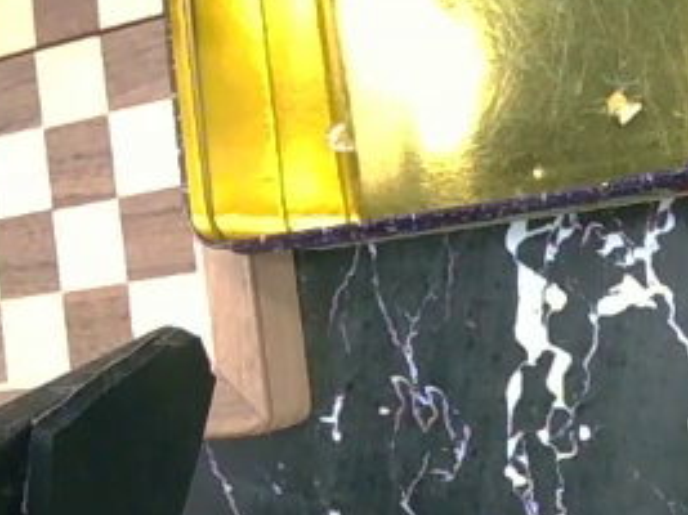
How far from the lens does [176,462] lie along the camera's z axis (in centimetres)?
14.8

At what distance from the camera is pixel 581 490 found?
347mm

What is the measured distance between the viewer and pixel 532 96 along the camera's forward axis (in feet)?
1.138

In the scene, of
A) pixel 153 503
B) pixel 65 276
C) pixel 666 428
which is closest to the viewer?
pixel 153 503

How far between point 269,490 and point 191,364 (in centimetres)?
26.3

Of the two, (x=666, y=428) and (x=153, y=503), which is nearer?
(x=153, y=503)

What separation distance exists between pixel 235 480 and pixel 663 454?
16.1 cm

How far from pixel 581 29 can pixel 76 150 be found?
18.8 centimetres

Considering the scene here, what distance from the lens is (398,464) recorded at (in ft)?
1.255

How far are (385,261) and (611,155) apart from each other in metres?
0.090

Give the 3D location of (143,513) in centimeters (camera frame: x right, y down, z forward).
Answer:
(-2.2, 3.0, 13.7)

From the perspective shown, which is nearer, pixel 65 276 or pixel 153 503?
pixel 153 503

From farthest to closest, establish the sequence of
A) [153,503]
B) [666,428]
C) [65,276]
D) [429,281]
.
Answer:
[65,276] > [429,281] > [666,428] > [153,503]

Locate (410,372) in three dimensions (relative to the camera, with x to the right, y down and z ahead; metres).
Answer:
(0.024, 0.038, 0.379)

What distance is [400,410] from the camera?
15.01 inches

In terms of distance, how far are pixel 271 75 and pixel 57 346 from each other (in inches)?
5.04

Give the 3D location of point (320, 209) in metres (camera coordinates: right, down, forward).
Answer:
(-0.006, -0.016, 0.384)

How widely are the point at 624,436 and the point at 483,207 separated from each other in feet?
0.299

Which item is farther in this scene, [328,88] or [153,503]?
[328,88]

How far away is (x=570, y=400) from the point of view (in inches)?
13.68

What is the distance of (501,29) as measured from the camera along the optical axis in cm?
35.2

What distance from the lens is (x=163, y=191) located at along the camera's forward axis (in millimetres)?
401

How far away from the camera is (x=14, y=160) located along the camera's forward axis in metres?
0.438
